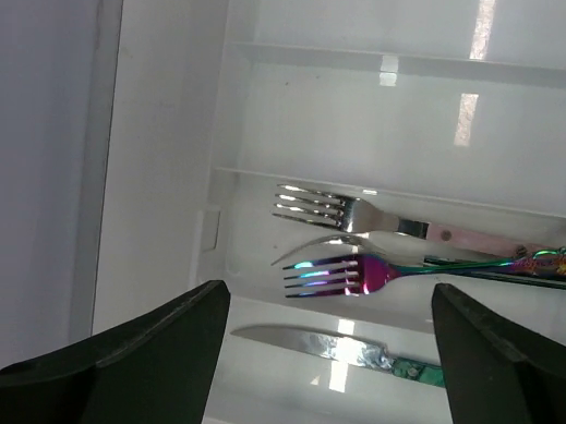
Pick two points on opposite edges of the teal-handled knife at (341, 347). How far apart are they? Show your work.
Real size ≈ 1.9 cm
Edges: (338, 361), (344, 334)
Size in pixels = √((344 - 338)² + (361 - 334)²) = 28 px
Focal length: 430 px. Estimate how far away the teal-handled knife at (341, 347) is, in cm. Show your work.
Distance = focal length × real size / size in pixels = 430 × 1.9 / 28 = 29.2 cm
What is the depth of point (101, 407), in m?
0.076
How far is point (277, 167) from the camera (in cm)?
29.5
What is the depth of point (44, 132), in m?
0.300
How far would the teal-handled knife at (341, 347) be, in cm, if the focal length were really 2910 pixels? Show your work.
Distance = focal length × real size / size in pixels = 2910 × 1.9 / 28 = 197.5 cm
